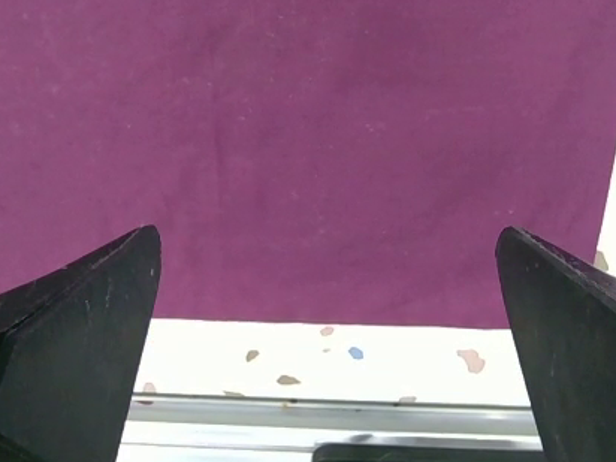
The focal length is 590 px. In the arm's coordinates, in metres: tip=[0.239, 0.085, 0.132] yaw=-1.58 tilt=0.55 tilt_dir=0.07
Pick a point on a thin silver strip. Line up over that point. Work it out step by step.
Thin silver strip: pixel (199, 459)
Spot straight below the gripper: (343, 123)
Gap right in the picture ≈ -0.083 m
Gap up in the picture ≈ -0.208 m
Picture right, in the arm's axes = (cos(yaw), sin(yaw)) = (cos(-1.58), sin(-1.58)) = (-0.009, -1.000)
Picture up, in the arm's axes = (-sin(yaw), cos(yaw)) = (1.000, -0.009)
Move = gap right · picture right + gap up · picture up = -0.083 · (-0.009, -1.000) + (-0.208) · (1.000, -0.009) = (-0.207, 0.085) m
New position = tip + move = (0.239, 0.085) + (-0.207, 0.085) = (0.032, 0.170) m
Distance to move = √((-0.207)² + 0.085²) = 0.224 m
Lined up to begin with (within 0.02 m)? 0.224 ≥ 0.02, so no
